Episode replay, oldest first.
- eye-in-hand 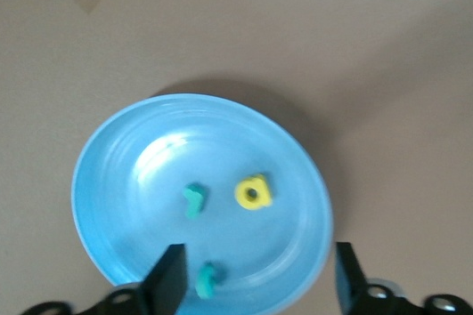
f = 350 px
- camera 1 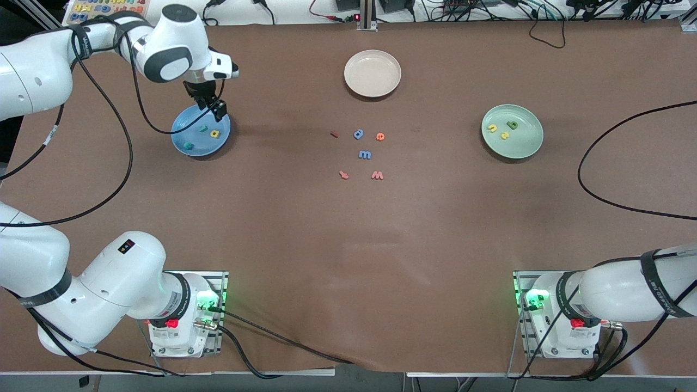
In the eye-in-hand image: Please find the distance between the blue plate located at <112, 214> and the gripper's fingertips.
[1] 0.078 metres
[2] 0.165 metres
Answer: 2
